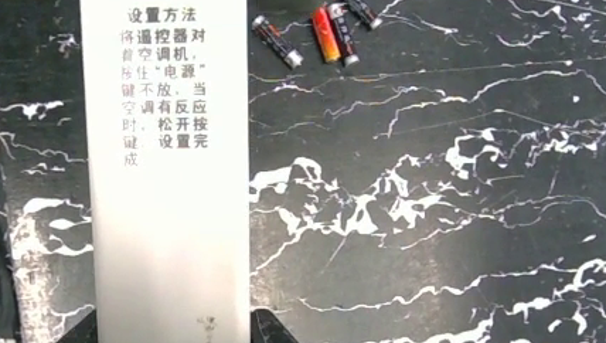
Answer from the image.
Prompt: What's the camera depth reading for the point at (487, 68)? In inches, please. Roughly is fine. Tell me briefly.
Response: 19 inches or so.

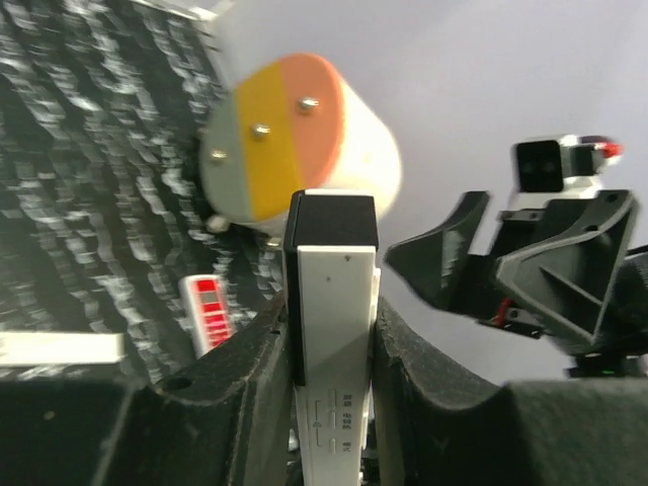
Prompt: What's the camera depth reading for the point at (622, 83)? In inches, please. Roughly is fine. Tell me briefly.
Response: 24 inches or so.

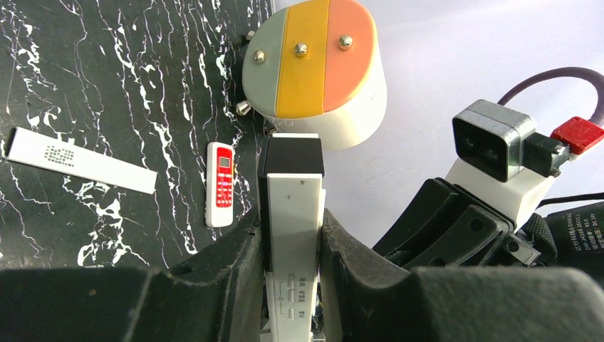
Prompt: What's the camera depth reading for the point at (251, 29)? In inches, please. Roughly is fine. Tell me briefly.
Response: 25 inches or so.

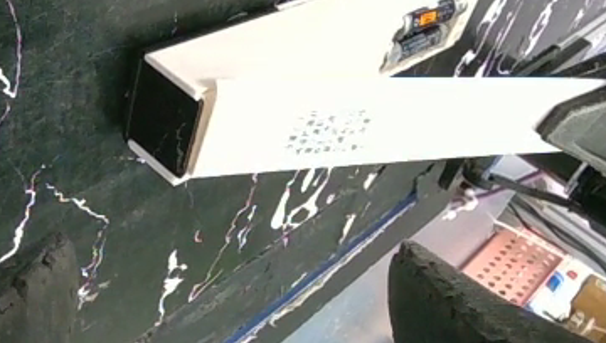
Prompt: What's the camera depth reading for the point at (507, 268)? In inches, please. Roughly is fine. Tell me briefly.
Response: 37 inches or so.

